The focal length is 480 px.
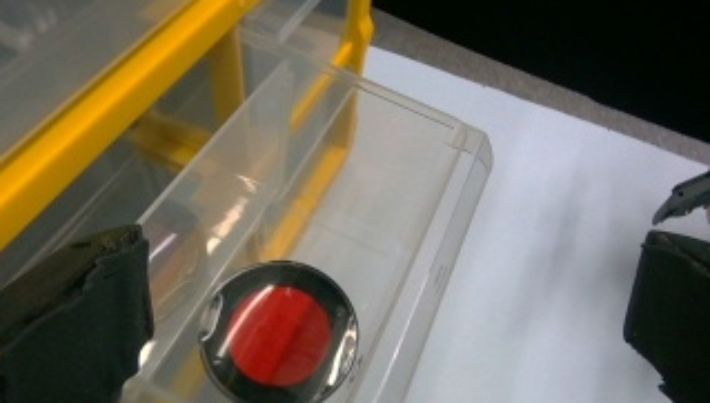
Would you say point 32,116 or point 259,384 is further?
point 259,384

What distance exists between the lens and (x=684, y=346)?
78 mm

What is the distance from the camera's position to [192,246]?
151 mm

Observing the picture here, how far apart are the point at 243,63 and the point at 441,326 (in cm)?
22.6

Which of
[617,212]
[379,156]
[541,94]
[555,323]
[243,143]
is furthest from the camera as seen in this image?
[541,94]

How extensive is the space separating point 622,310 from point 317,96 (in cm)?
30.3

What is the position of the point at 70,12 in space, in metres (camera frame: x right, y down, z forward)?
(-0.066, -0.044, 0.112)

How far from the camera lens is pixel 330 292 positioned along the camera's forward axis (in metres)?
0.195

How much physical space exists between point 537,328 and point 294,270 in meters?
0.218

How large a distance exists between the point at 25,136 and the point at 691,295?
0.138 metres

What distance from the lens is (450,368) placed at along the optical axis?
12.34 inches

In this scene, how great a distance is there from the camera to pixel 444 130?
164 millimetres

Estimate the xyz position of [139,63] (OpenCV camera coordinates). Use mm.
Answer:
(-61, -39, 135)

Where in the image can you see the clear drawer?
(406, 217)

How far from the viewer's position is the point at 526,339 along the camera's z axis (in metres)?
0.333

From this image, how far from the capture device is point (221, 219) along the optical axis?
16.3 cm

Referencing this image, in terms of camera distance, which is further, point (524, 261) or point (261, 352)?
point (524, 261)

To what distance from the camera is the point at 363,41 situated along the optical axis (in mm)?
306

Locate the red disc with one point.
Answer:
(279,335)
